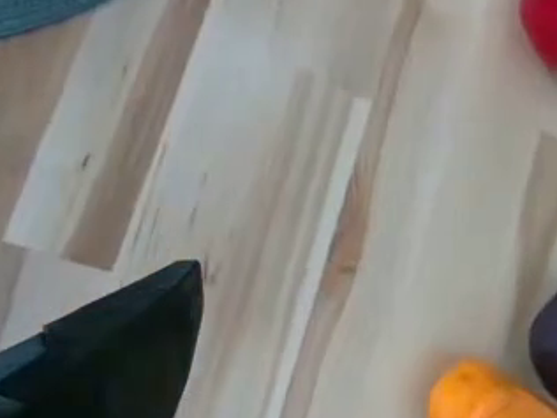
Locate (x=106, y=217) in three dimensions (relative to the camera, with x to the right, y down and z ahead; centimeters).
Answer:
(-7.2, 0.3, 25.2)

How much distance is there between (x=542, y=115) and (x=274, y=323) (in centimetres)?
17.8

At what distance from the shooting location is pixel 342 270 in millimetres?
268

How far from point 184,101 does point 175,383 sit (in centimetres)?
18.3

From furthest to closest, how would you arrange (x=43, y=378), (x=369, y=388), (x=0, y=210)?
(x=369, y=388) → (x=0, y=210) → (x=43, y=378)

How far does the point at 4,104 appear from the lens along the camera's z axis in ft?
0.815

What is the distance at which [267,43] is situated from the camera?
26.9cm

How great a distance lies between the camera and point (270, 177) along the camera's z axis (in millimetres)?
265

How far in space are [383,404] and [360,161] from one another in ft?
0.380

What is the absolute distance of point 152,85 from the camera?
259 mm

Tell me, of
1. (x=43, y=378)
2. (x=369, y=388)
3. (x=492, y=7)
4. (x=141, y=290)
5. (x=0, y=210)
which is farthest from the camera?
(x=492, y=7)

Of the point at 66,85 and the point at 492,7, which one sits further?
the point at 492,7

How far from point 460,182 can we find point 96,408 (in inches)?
9.47

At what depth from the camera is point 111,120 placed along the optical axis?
255mm

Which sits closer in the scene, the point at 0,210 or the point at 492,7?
the point at 0,210

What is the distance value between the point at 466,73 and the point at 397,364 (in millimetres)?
151

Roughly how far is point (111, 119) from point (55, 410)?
20.5 cm

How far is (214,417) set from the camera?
25.4 centimetres

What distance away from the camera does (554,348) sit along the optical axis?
246 millimetres

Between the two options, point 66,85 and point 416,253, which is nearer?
point 66,85

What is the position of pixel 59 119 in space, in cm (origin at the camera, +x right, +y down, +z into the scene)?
(-9.1, -3.8, 25.2)

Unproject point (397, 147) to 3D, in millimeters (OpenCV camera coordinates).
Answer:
(59, -30, 277)

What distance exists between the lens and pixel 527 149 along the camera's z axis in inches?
11.37
